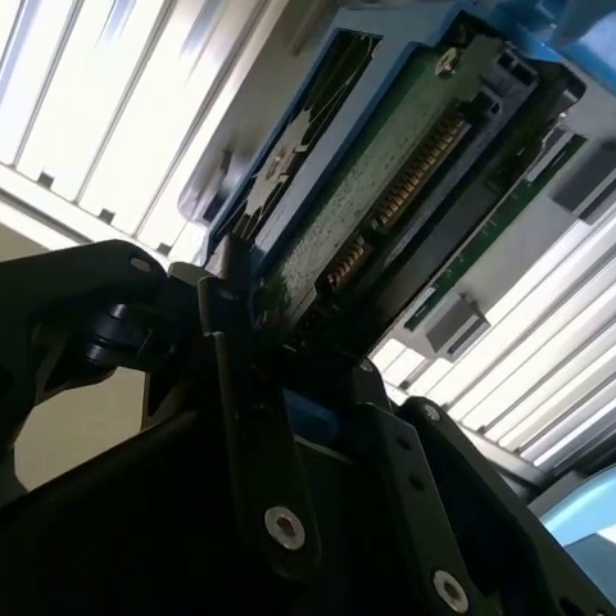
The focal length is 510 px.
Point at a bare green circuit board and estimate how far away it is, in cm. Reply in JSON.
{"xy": [422, 95], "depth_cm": 10.4}
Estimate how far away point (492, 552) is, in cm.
9.0
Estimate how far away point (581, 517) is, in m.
0.373
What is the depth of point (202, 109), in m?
0.281
